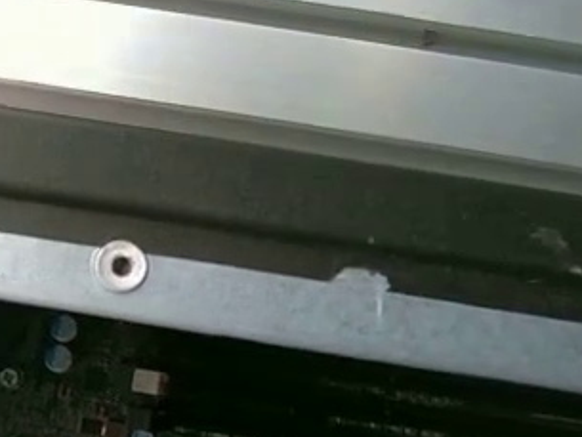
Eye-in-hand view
Depth-wise, which is further back, the spot at pixel (447, 153) or the spot at pixel (239, 180)?
Answer: the spot at pixel (447, 153)
Roughly how far is the spot at pixel (216, 340) from the spot at pixel (271, 395) in the actual scene?
Answer: 23 mm
The spot at pixel (50, 48) or the spot at pixel (468, 329), which one's closer?
Answer: the spot at pixel (468, 329)
how far away is the spot at pixel (216, 340) from the camera in this shot
Answer: 217 mm
Guess how far the spot at pixel (271, 395) is from the lens.
Answer: 218 mm
I'm checking: the spot at pixel (197, 107) further than 100 mm from the camera?
Answer: yes
Estimate the distance that separates the spot at pixel (197, 107) and the spot at pixel (468, 329).
Answer: 183 mm
How far is the spot at pixel (239, 180) to the spot at pixel (447, 153)?
Answer: 188 mm
